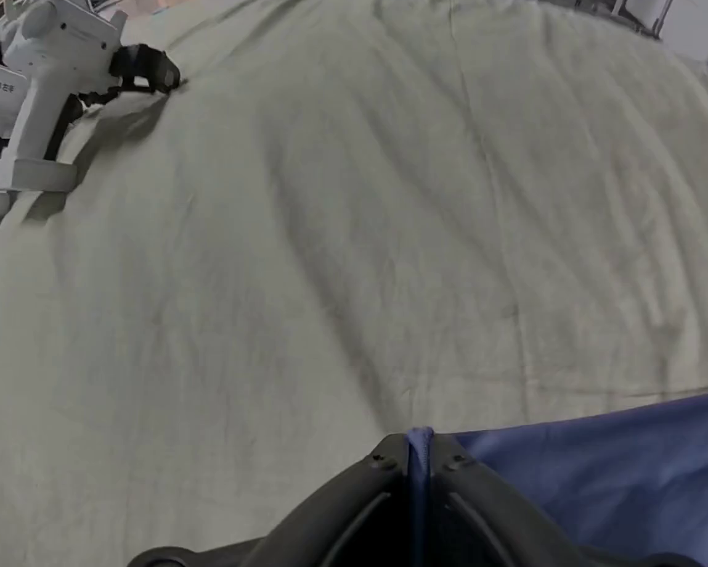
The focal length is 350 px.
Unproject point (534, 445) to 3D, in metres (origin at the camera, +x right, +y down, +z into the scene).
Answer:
(0.080, 0.076, 0.134)

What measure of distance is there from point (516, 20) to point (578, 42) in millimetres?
112

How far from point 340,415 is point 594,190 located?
255mm

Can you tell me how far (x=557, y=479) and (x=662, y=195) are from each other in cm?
27.7

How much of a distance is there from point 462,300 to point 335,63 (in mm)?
305

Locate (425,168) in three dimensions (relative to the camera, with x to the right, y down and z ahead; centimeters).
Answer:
(5.1, -8.6, 24.6)

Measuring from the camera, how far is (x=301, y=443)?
0.157 meters

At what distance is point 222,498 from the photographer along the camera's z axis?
142 millimetres

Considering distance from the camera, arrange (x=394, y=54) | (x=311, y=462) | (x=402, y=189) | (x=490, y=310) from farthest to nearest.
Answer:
(x=394, y=54)
(x=402, y=189)
(x=490, y=310)
(x=311, y=462)

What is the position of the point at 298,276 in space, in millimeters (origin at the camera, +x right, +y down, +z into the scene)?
(-33, -4, 205)

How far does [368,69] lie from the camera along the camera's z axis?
329mm

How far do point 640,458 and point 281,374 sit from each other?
0.197 m

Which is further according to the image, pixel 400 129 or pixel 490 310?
pixel 400 129

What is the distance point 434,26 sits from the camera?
1.326 ft

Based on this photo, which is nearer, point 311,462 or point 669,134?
point 311,462

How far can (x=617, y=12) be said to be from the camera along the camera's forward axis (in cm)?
201.7

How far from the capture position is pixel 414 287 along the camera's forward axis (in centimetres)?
19.7

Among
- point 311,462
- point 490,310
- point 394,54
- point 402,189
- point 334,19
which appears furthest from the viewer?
point 334,19

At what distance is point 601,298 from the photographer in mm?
184

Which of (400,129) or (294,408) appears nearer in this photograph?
(294,408)

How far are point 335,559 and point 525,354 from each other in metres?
0.155

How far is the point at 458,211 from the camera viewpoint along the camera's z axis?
22.3cm

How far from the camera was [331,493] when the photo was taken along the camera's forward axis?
75 mm
